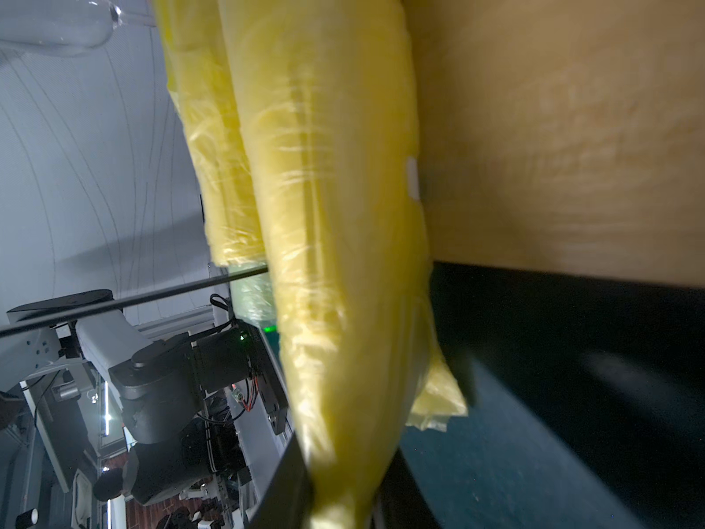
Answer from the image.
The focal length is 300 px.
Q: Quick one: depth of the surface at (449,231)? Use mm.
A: Approximately 92 millimeters.
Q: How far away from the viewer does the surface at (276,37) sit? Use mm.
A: Approximately 65 millimeters.
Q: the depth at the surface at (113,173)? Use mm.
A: Approximately 458 millimeters.
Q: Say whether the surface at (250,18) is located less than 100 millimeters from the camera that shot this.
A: Yes.
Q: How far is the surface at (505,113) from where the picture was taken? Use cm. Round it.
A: Approximately 7 centimeters.
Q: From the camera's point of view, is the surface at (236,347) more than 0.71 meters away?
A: No.
